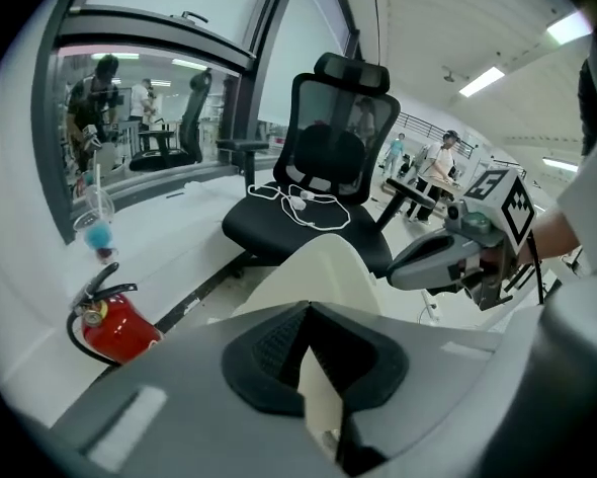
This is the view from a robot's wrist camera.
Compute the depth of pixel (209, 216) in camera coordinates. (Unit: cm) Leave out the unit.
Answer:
49.5
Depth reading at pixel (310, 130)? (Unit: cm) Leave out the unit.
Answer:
59.9
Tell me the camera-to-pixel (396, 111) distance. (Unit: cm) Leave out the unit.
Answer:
49.8
